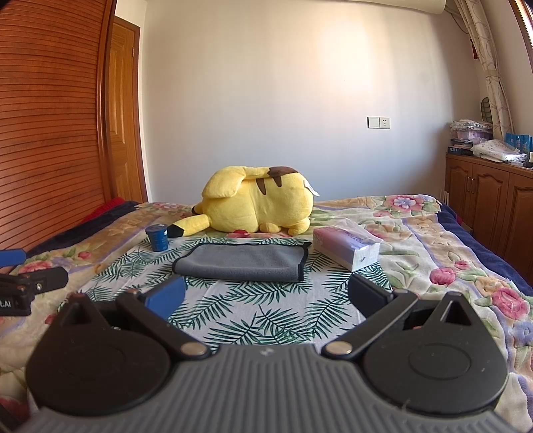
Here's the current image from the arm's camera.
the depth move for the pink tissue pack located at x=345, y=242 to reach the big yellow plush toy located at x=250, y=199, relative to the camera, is farther
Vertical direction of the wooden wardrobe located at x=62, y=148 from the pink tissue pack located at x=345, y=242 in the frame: up
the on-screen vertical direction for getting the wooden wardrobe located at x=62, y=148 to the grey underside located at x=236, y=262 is down
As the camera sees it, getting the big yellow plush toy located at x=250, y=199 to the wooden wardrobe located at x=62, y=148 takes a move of 73.8 centimetres to the left, 20.9 centimetres up and 13.0 centimetres back.
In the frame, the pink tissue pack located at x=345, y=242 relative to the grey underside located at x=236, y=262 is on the right.
